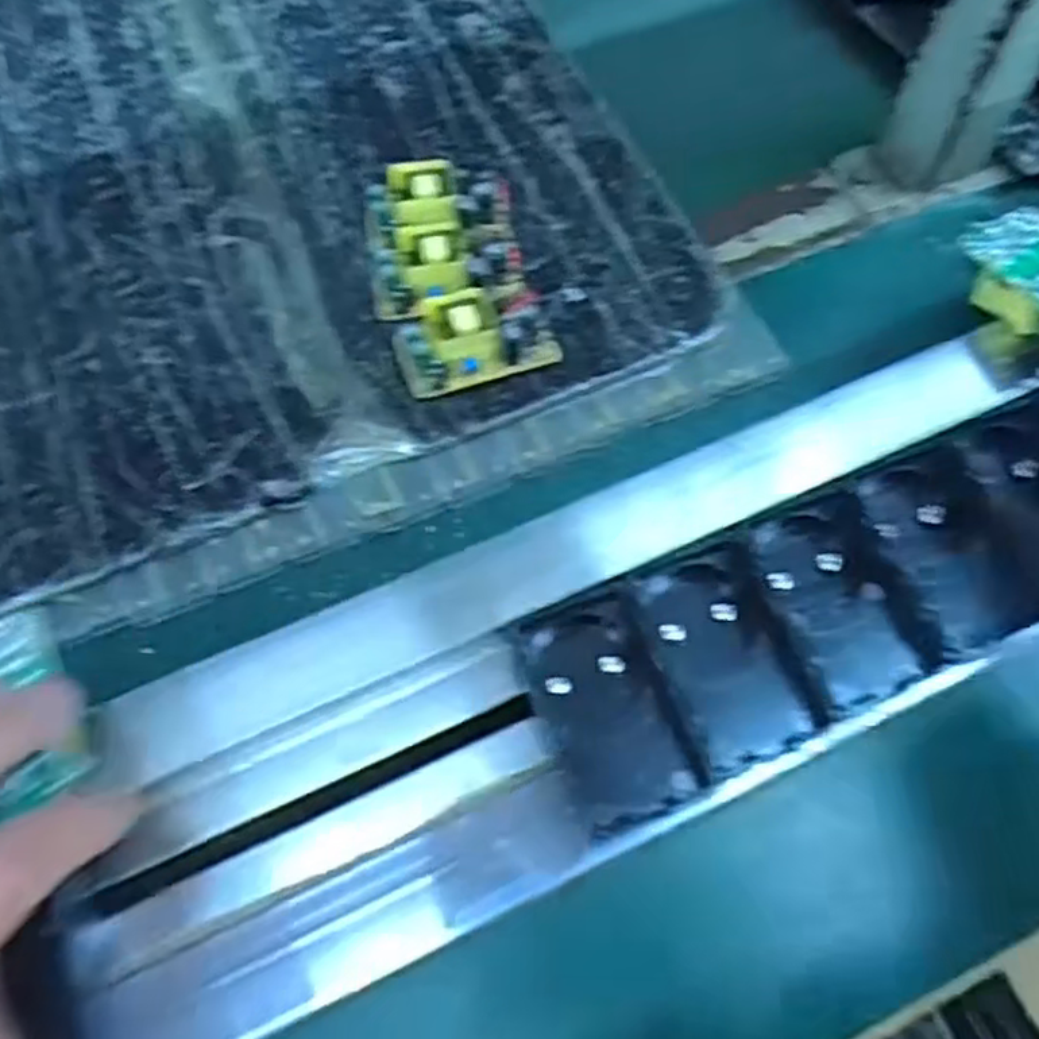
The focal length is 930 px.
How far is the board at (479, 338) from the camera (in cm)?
40.0
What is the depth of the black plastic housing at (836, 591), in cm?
30.6
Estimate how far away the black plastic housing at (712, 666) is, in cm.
31.4
